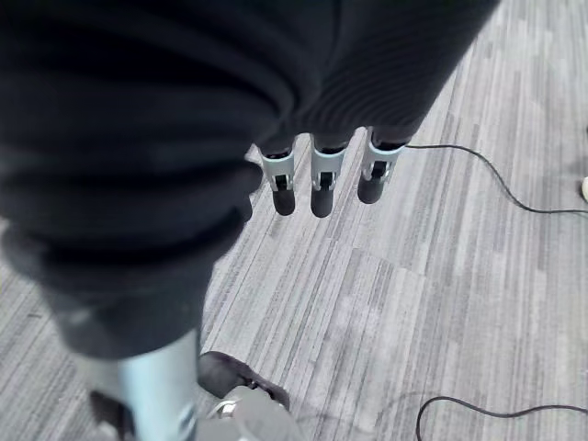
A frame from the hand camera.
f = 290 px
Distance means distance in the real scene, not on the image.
Between the spot at (481, 155) and the spot at (354, 265), the distance is fifty-seven centimetres.
From the viewpoint of this photo, the spot at (464, 365) is sixty-four centimetres away.
The nearer to the camera, of the spot at (459, 40) and the spot at (243, 347), is the spot at (459, 40).
Of the spot at (535, 398) and the spot at (530, 224), the shallower in depth is the spot at (535, 398).
From where the picture was taken, the spot at (481, 155) is about ninety centimetres away.
